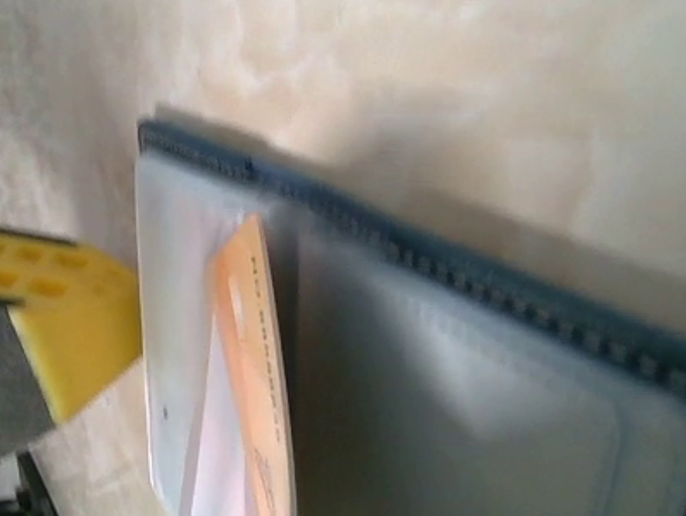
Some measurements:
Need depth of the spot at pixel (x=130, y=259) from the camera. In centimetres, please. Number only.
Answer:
21.0
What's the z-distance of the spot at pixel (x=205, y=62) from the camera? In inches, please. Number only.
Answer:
5.6
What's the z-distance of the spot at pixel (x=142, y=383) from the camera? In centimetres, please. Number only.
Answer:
22.2
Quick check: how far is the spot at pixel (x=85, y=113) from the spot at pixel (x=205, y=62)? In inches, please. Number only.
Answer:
3.9
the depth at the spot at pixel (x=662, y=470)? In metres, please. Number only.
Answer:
0.067
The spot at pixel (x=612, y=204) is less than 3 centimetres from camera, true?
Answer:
no
